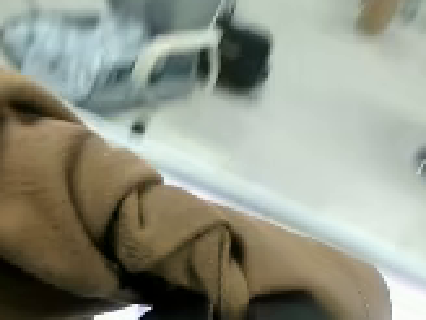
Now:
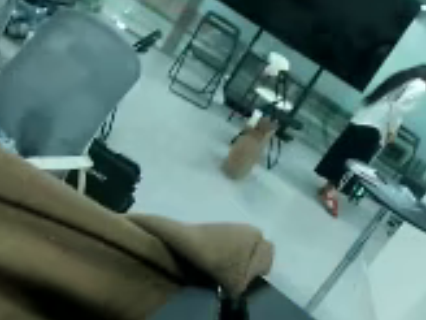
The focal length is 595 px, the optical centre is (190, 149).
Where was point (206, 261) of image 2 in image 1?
moved
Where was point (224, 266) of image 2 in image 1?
moved
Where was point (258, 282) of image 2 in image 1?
on the gripper
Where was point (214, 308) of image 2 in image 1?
on the gripper
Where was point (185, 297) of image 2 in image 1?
on the gripper
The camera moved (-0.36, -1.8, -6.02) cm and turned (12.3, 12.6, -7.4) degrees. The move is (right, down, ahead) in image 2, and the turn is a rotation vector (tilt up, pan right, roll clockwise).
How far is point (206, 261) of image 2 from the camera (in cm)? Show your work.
Match in image 1: it moved, so can't triangulate
Depth ≈ 16.4 cm
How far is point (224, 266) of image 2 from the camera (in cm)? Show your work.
Match in image 1: it moved, so can't triangulate
Depth ≈ 16.6 cm
